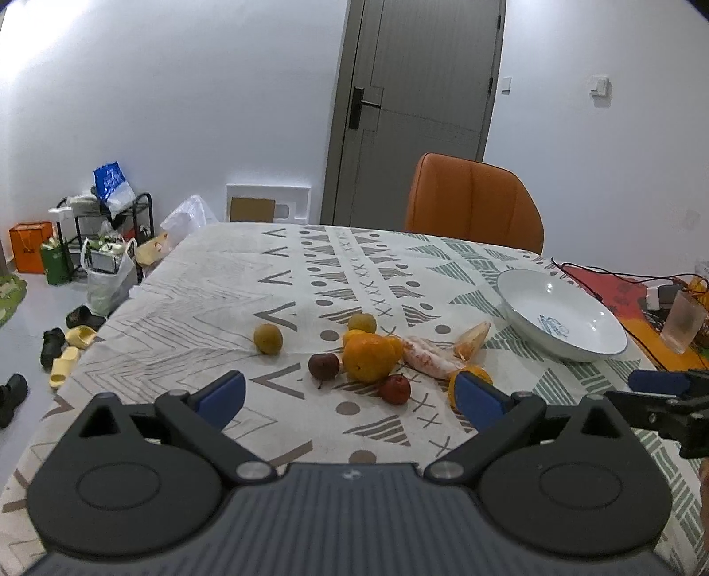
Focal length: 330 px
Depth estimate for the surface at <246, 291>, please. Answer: 37.1 centimeters
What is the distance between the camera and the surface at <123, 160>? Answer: 145.3 centimeters
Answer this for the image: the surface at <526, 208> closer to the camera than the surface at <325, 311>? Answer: No
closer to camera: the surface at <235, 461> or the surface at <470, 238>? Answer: The surface at <235, 461>
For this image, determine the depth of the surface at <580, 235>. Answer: 104.8 centimeters
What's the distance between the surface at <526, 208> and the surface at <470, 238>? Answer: 21.2 centimeters
